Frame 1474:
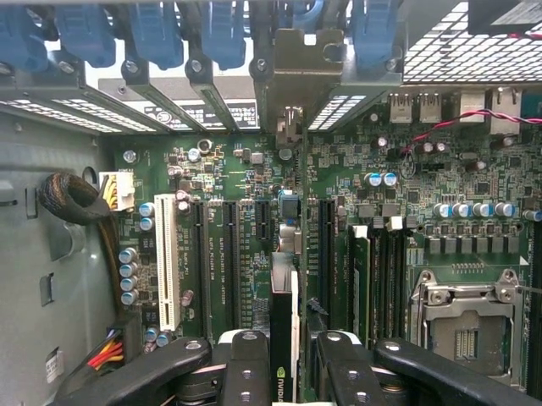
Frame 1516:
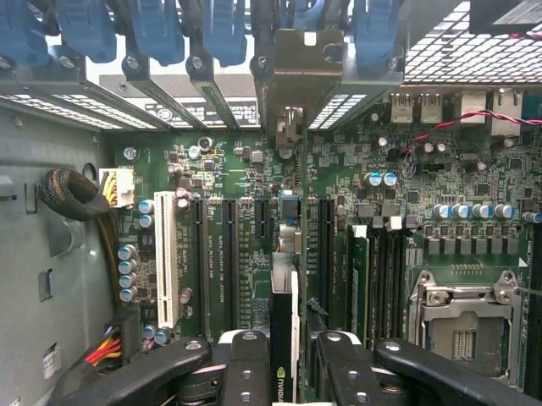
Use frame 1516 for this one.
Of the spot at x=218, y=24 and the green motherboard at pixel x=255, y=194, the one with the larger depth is the green motherboard at pixel x=255, y=194.
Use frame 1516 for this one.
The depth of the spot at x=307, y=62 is 99 mm.
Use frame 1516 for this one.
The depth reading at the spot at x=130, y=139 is 213 mm.
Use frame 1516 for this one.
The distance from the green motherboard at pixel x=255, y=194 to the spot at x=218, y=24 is 135 mm.
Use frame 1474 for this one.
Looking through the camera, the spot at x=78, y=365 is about 183 mm away.
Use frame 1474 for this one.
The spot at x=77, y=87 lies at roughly 106 mm from the camera.
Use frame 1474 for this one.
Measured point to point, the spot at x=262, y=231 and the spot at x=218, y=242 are 30 mm apart.
